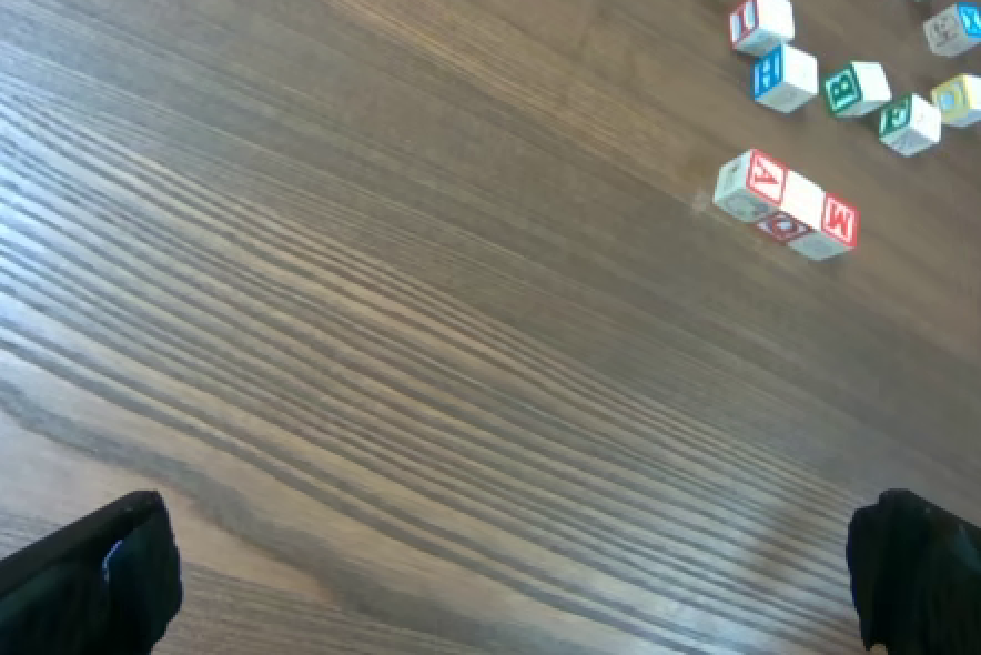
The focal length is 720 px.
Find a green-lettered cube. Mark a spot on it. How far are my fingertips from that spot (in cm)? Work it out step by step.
Where the fingertips would meet: pixel (516, 530), depth ≈ 9.5 cm
Green-lettered cube: pixel (857, 85), depth ≈ 49.4 cm
Forward = object depth − fingertip depth = 49.4 − 9.5 = 39.9 cm
Right of the fingertips ≈ 23.1 cm
Down from the fingertips ≈ -16.5 cm
Distance = √(forward² + right² + down²) = √(39.9² + 23.1² + (-16.5)²) = 49.0 cm
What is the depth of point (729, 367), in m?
0.421
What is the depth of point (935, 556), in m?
0.081
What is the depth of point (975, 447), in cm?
49.3
